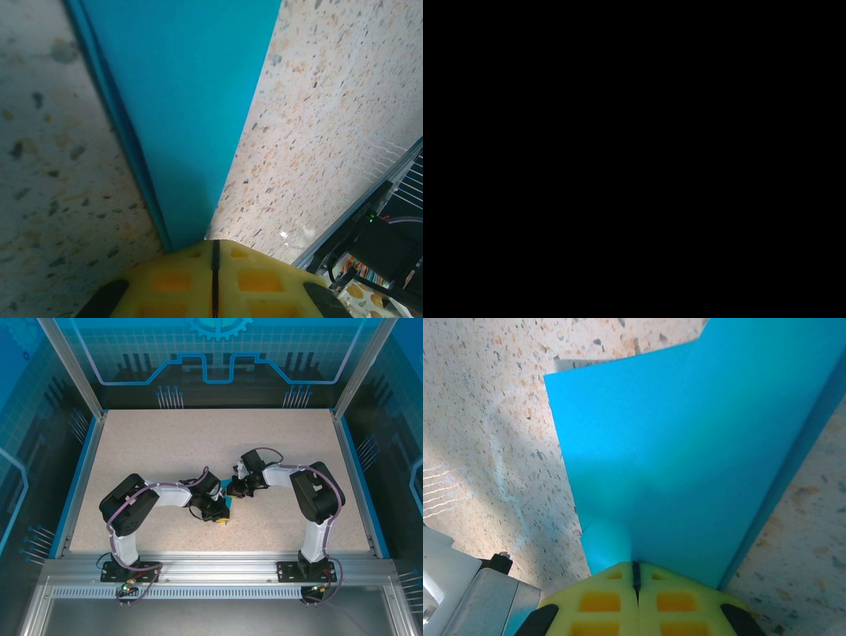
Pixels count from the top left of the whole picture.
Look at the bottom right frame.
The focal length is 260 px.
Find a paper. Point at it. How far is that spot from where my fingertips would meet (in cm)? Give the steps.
Where the fingertips would meet: pixel (639, 576), depth ≈ 9.3 cm
Paper: pixel (687, 450), depth ≈ 6.5 cm
Forward = object depth − fingertip depth = 6.5 − 9.3 = -2.8 cm
Right of the fingertips ≈ 1.2 cm
Down from the fingertips ≈ -4.2 cm
Total distance = √(forward² + right² + down²) = √((-2.8)² + 1.2² + (-4.2)²) = 5.2 cm
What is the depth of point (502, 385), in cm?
11.6
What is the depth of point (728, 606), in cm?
6.1
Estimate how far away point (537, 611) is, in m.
0.060
